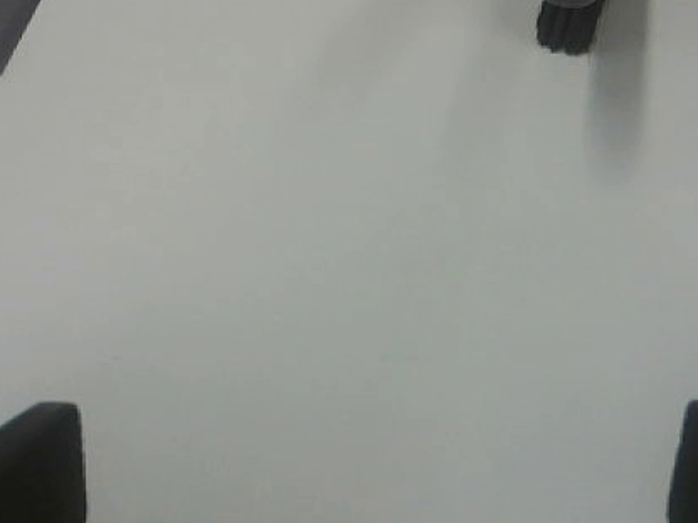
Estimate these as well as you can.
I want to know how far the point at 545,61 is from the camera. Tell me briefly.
The point at 545,61 sits about 51.8 centimetres away.
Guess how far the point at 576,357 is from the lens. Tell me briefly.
Close to 38.5 centimetres.
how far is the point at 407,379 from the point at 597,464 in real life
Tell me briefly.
Somewhere around 8.9 centimetres.
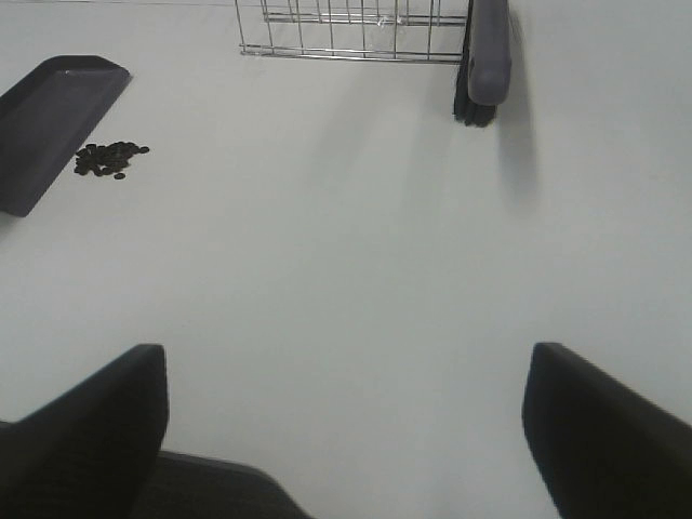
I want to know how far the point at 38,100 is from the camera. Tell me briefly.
The point at 38,100 sits about 57.1 centimetres away.
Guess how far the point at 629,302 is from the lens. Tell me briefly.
Close to 38.0 centimetres.
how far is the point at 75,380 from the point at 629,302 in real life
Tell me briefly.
Somewhere around 38.4 centimetres.
